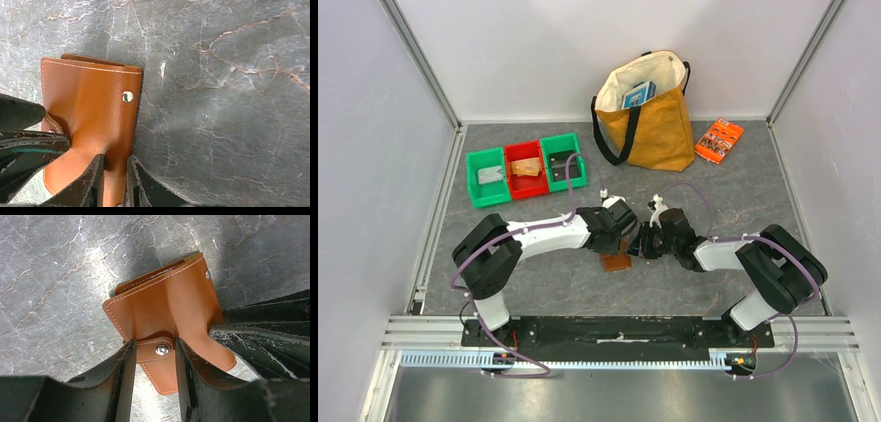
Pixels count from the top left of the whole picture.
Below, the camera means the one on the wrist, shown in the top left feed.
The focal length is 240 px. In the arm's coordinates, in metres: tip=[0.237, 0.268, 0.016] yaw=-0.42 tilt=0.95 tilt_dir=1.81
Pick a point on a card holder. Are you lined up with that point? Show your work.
Card holder: at (89, 109)
Where the gripper would land if lowered straight down: (115, 161)
Gap right in the image ≈ -0.015 m
Gap up in the image ≈ 0.032 m
Image right, in the arm's axes = (cos(yaw), sin(yaw)) = (cos(-0.42), sin(-0.42)) = (0.913, -0.408)
Image up, in the arm's axes = (-sin(yaw), cos(yaw)) = (0.408, 0.913)
Move = gap right × image right + gap up × image up = -0.015 × (0.913, -0.408) + 0.032 × (0.408, 0.913) = (-0.001, 0.035) m
Target = tip + move = (0.237, 0.268) + (-0.001, 0.035) = (0.236, 0.303) m
Distance to move = √((-0.001)² + 0.035²) = 0.035 m
Lined up (within 0.02 m)? 0.035 ≥ 0.02, so no
